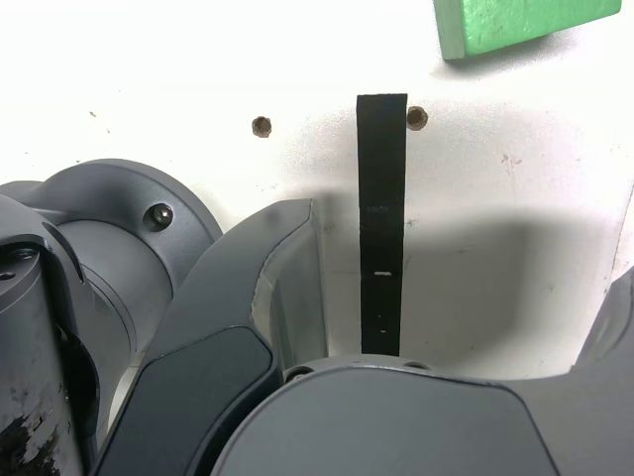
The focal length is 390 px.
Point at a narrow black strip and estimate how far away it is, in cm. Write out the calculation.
Position in the image: (381, 217)
Edges: (360, 225), (403, 225)
Size in the image = 403 − 360 = 43 px
True size ≈ 2.0 cm
Distance = focal length × true size ÷ size in the image = 390 × 2.0 ÷ 43 = 18.1 cm
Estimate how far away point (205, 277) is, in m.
0.087
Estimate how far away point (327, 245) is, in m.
0.184
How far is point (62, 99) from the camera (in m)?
0.170
